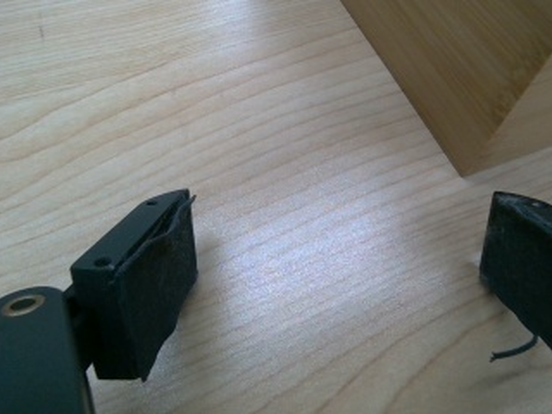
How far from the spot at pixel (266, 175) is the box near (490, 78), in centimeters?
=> 7cm
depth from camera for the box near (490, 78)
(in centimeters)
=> 9cm
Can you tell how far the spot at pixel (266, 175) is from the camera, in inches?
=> 5in
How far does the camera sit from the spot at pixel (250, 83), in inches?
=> 5in
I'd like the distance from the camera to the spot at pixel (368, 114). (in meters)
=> 0.12m
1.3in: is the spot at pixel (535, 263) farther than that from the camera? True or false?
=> true
